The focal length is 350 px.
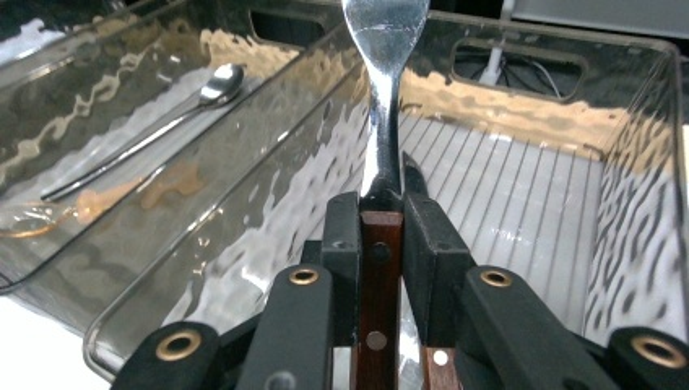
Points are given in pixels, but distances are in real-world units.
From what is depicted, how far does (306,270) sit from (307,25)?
27.2 centimetres

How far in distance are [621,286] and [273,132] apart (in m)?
0.19

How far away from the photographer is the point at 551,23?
1.37 m

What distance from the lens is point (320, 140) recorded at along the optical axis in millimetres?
194

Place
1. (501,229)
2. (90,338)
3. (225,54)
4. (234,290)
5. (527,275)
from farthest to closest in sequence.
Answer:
(225,54), (501,229), (527,275), (234,290), (90,338)

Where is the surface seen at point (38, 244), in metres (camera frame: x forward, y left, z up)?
(0.221, 0.193, -0.031)

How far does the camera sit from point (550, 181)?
0.23 m

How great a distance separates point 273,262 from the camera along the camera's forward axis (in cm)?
18.9

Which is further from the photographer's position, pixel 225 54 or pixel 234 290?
pixel 225 54

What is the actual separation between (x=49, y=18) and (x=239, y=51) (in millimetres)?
209

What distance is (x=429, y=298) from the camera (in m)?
0.07

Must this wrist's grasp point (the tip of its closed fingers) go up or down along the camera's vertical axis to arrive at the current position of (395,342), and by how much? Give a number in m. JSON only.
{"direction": "down", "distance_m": 0.029}

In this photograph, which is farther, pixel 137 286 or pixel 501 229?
pixel 501 229

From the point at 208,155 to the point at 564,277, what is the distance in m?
0.19

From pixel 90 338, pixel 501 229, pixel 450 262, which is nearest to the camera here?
pixel 450 262

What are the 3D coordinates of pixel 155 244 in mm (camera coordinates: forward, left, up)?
(163, 88, -23)

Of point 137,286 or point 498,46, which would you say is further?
point 498,46

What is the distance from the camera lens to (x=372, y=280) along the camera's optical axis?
0.09 metres

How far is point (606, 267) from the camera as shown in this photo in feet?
0.54

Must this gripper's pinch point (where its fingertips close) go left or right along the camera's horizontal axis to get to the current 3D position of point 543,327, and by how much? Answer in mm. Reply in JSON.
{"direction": "right", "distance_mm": 22}

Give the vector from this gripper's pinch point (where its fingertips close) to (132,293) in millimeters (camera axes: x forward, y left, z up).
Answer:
(3, 78, -26)

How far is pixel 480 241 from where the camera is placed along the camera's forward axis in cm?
20.3

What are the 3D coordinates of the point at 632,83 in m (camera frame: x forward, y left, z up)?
(0.209, -0.172, 0.066)

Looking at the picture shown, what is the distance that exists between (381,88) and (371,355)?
0.07 m

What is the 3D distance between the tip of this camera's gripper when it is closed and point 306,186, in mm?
88

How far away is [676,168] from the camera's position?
134 millimetres

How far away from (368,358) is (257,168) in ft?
0.32
